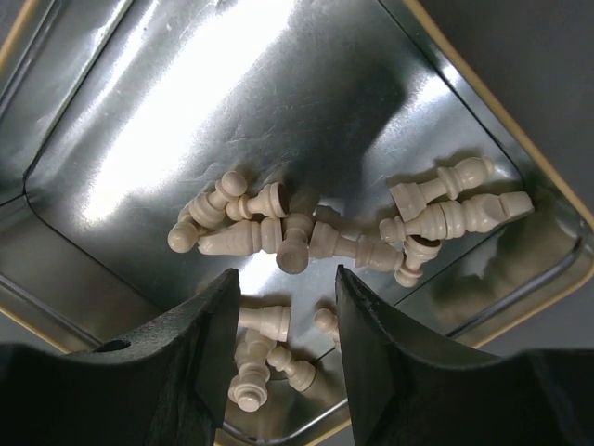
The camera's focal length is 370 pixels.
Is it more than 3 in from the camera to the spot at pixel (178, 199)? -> Yep
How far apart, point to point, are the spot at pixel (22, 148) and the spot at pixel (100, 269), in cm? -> 7 cm
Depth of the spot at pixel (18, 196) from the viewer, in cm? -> 18 cm
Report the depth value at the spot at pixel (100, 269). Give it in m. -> 0.19 m
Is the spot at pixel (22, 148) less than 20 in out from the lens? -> Yep
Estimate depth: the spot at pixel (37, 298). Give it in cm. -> 16 cm
